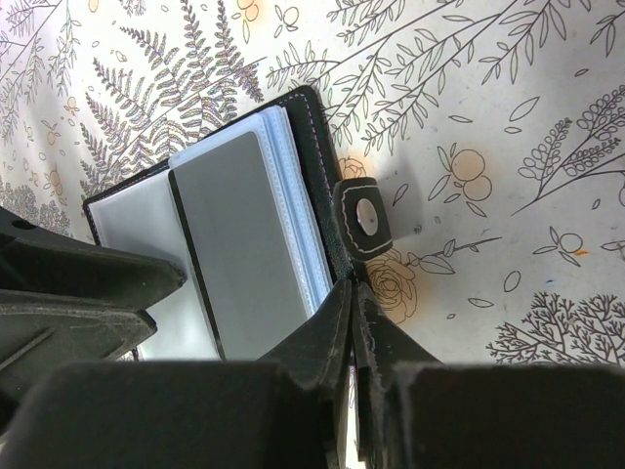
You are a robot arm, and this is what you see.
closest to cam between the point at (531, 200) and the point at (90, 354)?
the point at (531, 200)
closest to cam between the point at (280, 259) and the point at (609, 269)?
the point at (609, 269)
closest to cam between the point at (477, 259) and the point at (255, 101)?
the point at (477, 259)
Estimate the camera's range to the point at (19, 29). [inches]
about 10.8 inches
